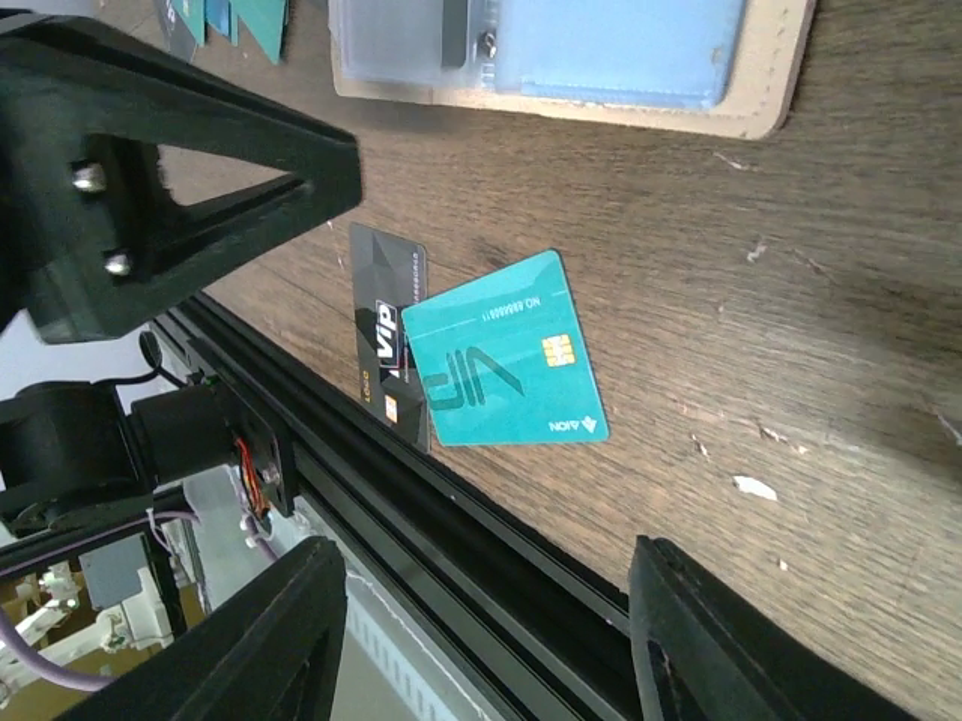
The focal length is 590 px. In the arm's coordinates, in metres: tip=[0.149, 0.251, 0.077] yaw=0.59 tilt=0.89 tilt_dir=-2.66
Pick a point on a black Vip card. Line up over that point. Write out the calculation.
Black Vip card: at (388, 263)
Where the gripper would land: (713, 446)
Offset right in the image: about -0.136 m
Offset up in the image: about 0.023 m
Image right, in the arm's axes = (cos(yaw), sin(yaw)) = (cos(0.59), sin(0.59)) = (0.831, 0.556)
Image up, in the arm's axes = (-sin(yaw), cos(yaw)) = (-0.556, 0.831)
Move = offset right * image right + offset up * image up = -0.136 * (0.831, 0.556) + 0.023 * (-0.556, 0.831) = (-0.126, -0.057) m
Target = tip + move = (0.149, 0.251) + (-0.126, -0.057) = (0.023, 0.194) m
Distance to move = sqrt((-0.126)^2 + (-0.057)^2) = 0.138 m
Lined up before moving (within 0.02 m)? 0.138 >= 0.02, so no
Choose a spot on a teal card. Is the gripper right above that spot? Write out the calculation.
Teal card: at (496, 344)
Where the gripper would land: (713, 446)
Offset right in the image: about -0.075 m
Offset up in the image: about 0.005 m
Image right, in the arm's axes = (cos(yaw), sin(yaw)) = (cos(0.59), sin(0.59)) = (0.831, 0.556)
Image up, in the arm's axes = (-sin(yaw), cos(yaw)) = (-0.556, 0.831)
Move = offset right * image right + offset up * image up = -0.075 * (0.831, 0.556) + 0.005 * (-0.556, 0.831) = (-0.065, -0.038) m
Target = tip + move = (0.149, 0.251) + (-0.065, -0.038) = (0.084, 0.213) m
Distance to move = sqrt((-0.065)^2 + (-0.038)^2) = 0.075 m
Lined up (within 0.02 m)? 0.075 >= 0.02, so no
